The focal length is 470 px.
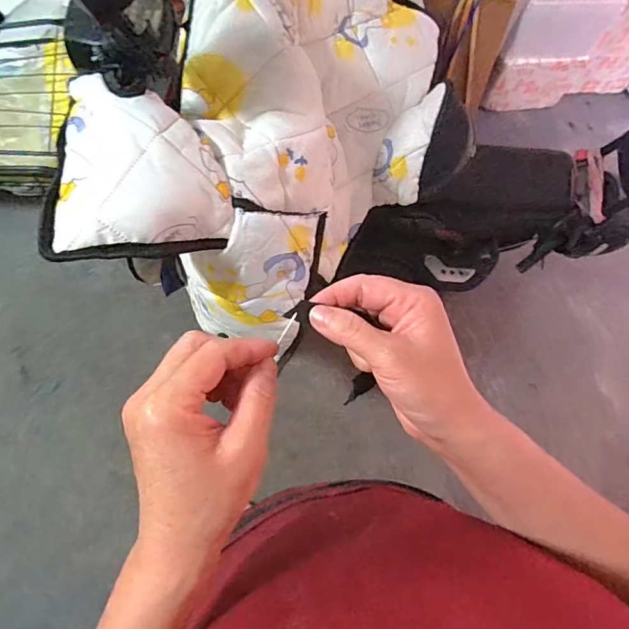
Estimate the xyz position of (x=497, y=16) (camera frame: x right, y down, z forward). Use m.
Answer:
(0.591, -0.967, 1.480)

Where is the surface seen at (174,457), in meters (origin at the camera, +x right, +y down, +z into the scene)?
(-0.072, 0.072, 0.245)

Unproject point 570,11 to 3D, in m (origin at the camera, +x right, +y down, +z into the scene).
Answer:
(0.857, -1.020, 1.539)

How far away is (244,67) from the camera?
70.0cm

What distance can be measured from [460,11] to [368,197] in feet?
3.09

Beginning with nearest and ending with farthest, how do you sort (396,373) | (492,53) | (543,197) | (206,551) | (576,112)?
(206,551), (396,373), (543,197), (492,53), (576,112)

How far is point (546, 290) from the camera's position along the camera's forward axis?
1.62m

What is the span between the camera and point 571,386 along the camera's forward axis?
1.59m

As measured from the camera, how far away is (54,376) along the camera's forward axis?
145.4 cm

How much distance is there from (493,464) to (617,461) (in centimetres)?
153.2

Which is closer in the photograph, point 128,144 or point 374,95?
point 128,144

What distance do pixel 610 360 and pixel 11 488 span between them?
6.158ft

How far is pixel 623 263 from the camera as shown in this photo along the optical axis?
5.640ft

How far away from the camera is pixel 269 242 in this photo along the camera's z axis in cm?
66.9

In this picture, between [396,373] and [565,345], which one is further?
[565,345]

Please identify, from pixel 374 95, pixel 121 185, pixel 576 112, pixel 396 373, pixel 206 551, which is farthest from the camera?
pixel 576 112

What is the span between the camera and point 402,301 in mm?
307

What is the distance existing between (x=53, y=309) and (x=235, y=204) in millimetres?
1194

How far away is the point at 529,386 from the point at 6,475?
158.6cm

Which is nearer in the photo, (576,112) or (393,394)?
(393,394)

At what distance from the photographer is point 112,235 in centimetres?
54.2

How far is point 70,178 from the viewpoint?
561mm

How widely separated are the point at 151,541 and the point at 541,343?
62.15 inches
